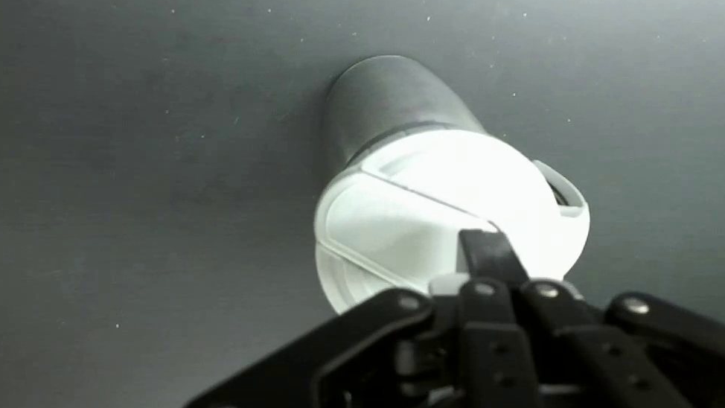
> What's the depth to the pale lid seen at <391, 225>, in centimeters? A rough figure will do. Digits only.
18
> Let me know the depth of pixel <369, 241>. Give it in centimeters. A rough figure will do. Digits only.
19
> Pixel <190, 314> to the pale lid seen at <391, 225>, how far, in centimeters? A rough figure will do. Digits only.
33
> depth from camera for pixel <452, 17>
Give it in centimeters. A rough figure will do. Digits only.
39
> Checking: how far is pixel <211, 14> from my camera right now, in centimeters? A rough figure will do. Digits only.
39
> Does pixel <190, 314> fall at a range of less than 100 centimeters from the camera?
Yes
